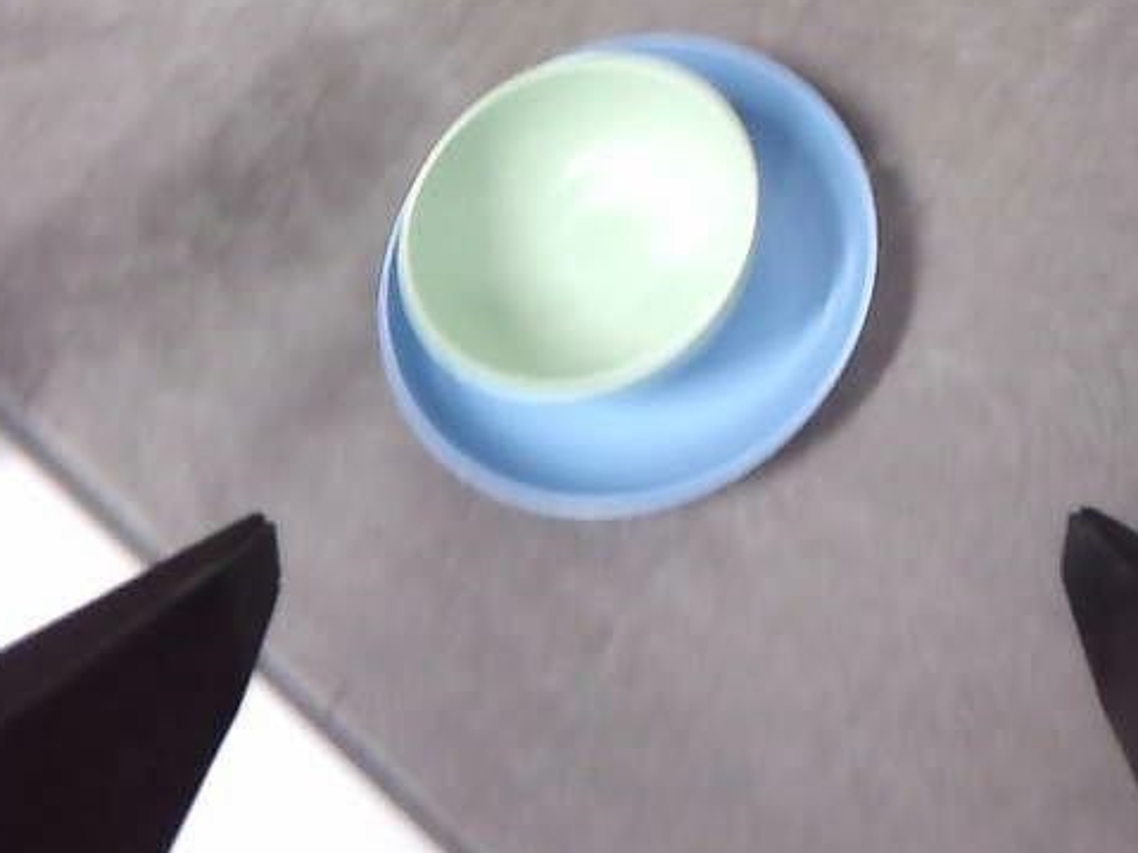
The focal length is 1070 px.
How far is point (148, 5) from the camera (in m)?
0.574
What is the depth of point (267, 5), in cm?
54.9
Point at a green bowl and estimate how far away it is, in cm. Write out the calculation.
Position in the image: (580, 238)
Opposite edges: (407, 225), (754, 225)
Apparent span = 754 - 407 = 347 px
Physical span ≈ 13.2 cm
Distance = focal length × physical span / apparent span = 1070 × 13.2 / 347 = 40.7 cm
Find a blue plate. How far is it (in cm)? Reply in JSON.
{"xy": [654, 445], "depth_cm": 39.3}
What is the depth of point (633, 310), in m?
0.413
